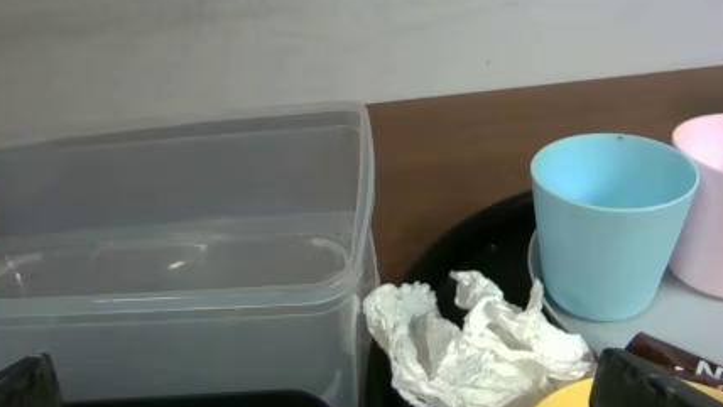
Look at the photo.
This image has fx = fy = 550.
The fingertips would come level with the blue cup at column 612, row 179 after a forward move of 20.4 cm.
The lateral offset of the white tissue from the gripper fingertips is 6.5 cm to the right.
For alignment with the blue cup, the direction of travel is right.
